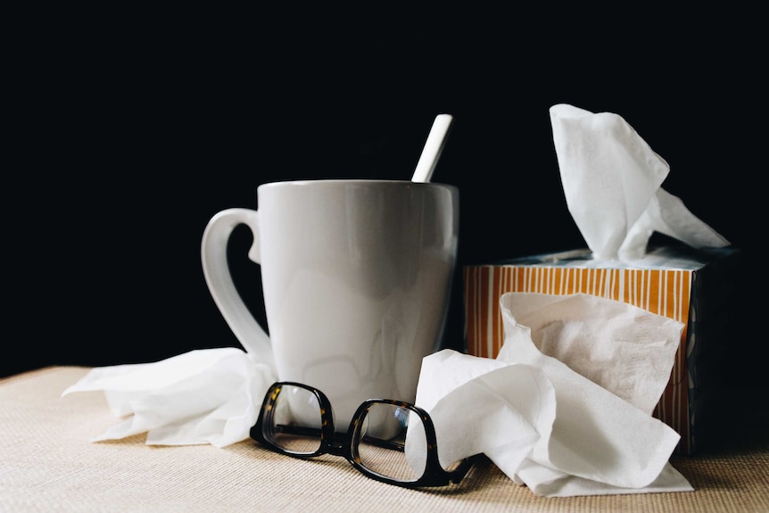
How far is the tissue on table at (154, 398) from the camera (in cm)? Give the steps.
Endpoints: (61, 395), (264, 395)
Real size ~ 17.9 cm
Size in pixels = 264 - 61 = 203 px
Focal length ~ 630 px
Distance from the camera = focal length * real size / size in pixels = 630 * 17.9 / 203 = 55.6 cm
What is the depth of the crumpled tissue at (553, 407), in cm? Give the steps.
Endpoints: (417, 385), (666, 385)
Real size ~ 17.1 cm
Size in pixels = 666 - 417 = 249 px
Distance from the camera = focal length * real size / size in pixels = 630 * 17.1 / 249 = 43.3 cm
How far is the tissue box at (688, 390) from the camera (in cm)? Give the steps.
Endpoints: (464, 335), (733, 335)
Real size ~ 21.0 cm
Size in pixels = 733 - 464 = 269 px
Distance from the camera = focal length * real size / size in pixels = 630 * 21.0 / 269 = 49.2 cm
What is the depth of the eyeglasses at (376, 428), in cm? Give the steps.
Endpoints: (261, 404), (472, 464)
Real size ~ 16.9 cm
Size in pixels = sqrt((472 - 261)**2 + (464 - 404)**2) = 219 px
Distance from the camera = focal length * real size / size in pixels = 630 * 16.9 / 219 = 48.6 cm
